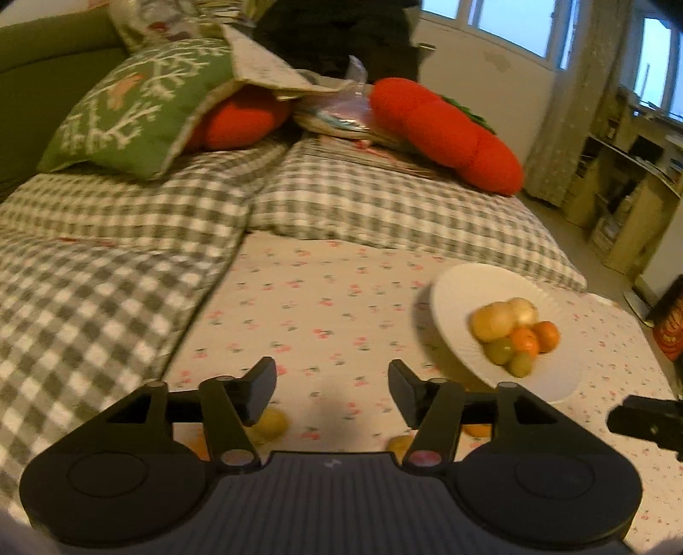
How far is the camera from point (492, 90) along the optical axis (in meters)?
1.71

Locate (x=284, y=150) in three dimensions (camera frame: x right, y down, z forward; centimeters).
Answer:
(-9.9, -30.2, 62.4)

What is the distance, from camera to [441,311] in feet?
1.03

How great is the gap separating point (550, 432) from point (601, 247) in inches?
86.53

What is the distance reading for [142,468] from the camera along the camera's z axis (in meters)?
0.05

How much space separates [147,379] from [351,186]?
1.162 feet

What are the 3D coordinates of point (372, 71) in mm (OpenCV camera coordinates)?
(130, -709, 837)

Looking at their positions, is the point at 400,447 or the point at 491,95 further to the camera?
the point at 491,95

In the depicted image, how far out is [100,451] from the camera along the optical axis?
0.163 ft

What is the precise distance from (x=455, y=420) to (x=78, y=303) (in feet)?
0.95

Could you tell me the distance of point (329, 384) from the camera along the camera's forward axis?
27.7 cm

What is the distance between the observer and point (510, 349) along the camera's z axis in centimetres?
28.4

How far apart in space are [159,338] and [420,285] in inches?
12.05

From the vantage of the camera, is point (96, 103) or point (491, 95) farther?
point (491, 95)

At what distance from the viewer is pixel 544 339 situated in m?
0.30

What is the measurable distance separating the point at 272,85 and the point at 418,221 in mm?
327

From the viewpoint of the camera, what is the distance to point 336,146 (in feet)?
1.75

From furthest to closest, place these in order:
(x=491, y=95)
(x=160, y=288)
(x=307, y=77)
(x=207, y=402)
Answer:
(x=491, y=95) > (x=307, y=77) > (x=160, y=288) > (x=207, y=402)

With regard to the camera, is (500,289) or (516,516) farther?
(500,289)

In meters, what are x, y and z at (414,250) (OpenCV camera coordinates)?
(0.119, -0.060, 0.446)

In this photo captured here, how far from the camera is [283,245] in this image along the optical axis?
1.360 feet

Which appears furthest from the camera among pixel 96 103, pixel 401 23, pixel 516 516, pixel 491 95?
pixel 491 95

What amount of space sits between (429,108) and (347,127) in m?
0.17
